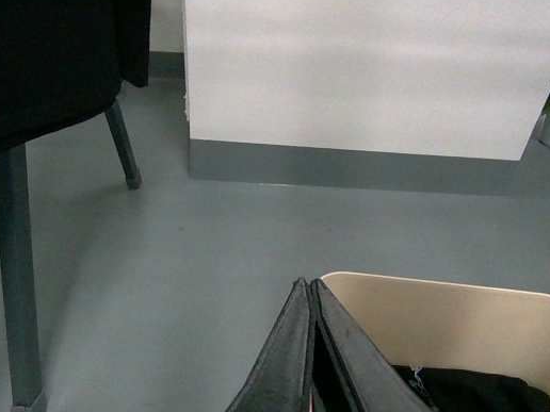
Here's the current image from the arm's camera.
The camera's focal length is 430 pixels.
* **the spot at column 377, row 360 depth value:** 3 inches.
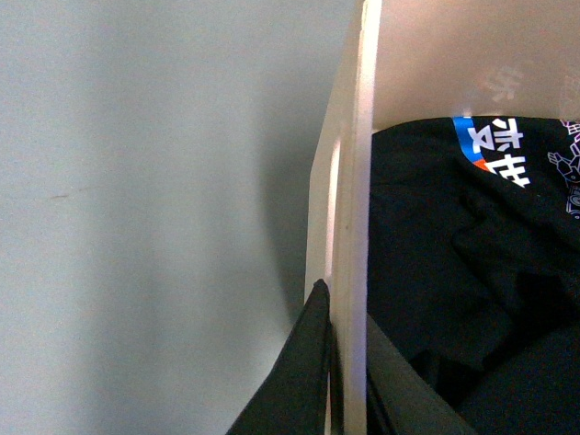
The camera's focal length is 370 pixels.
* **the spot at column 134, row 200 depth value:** 15 inches.
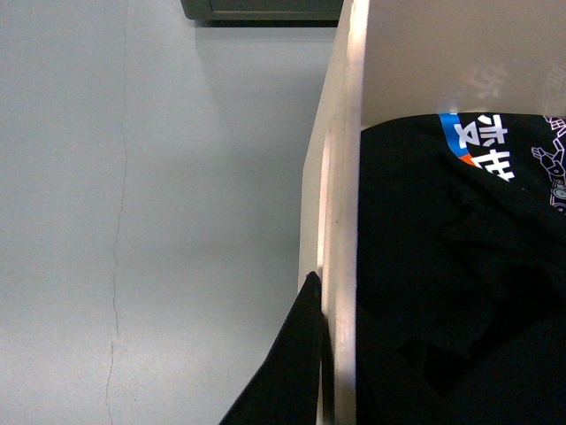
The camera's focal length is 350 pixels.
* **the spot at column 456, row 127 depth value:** 10 inches.
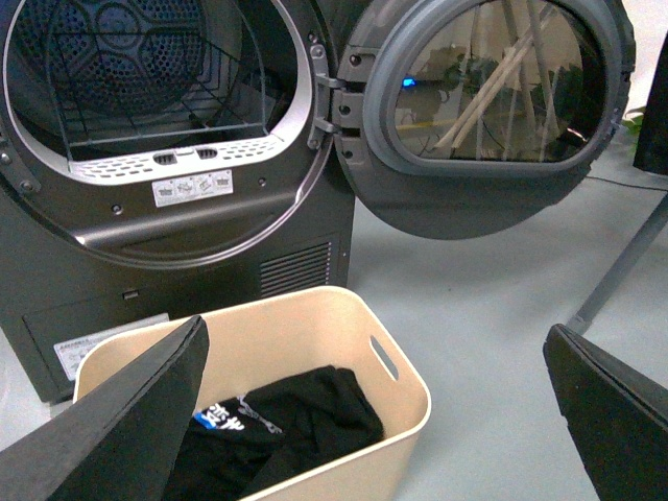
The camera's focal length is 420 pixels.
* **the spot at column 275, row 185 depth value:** 27 inches.
